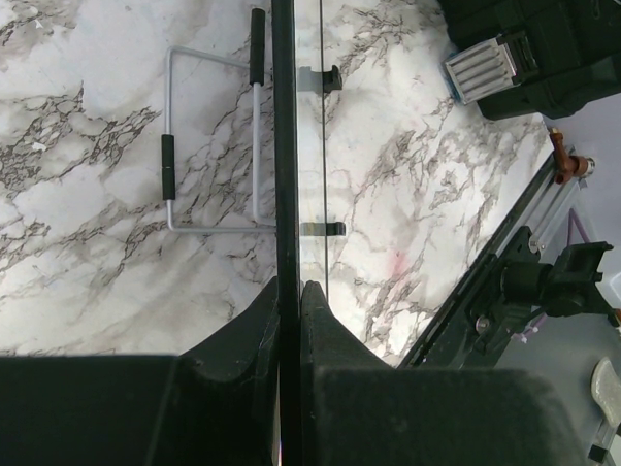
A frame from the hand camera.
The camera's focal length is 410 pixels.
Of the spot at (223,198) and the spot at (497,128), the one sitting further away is the spot at (497,128).
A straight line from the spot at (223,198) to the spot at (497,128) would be 45.6 centimetres long.
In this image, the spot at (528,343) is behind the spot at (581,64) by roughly 20.0 centimetres.
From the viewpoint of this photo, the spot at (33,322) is 28.0 centimetres away.
